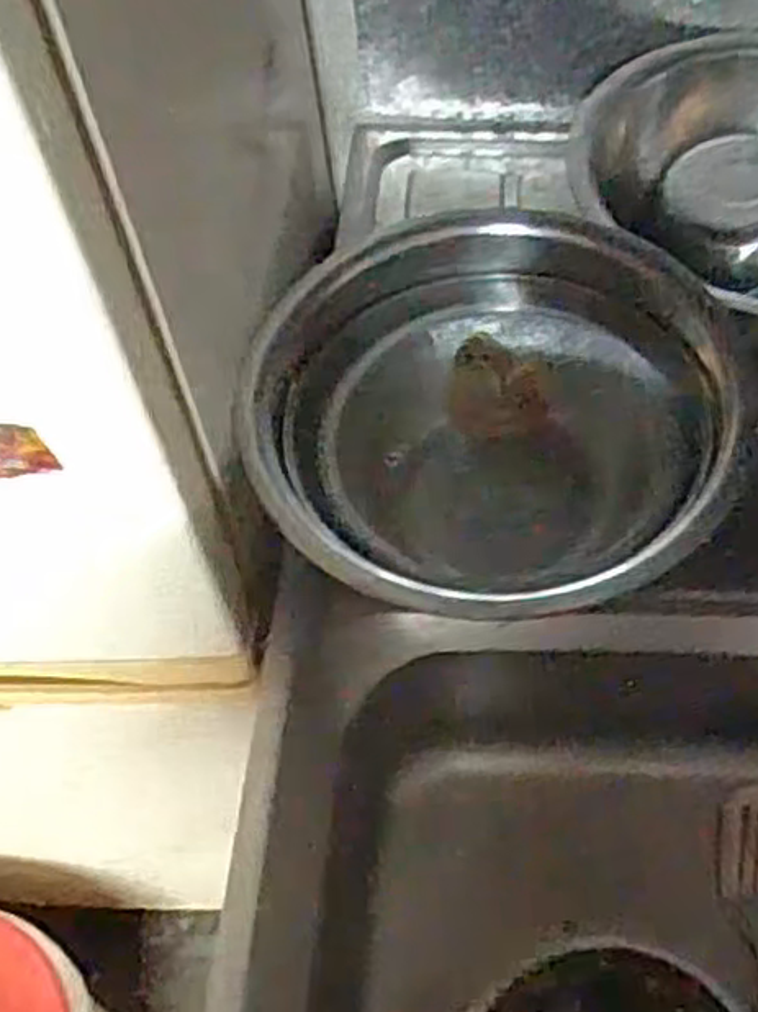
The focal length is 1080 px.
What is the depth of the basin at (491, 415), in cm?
76.0
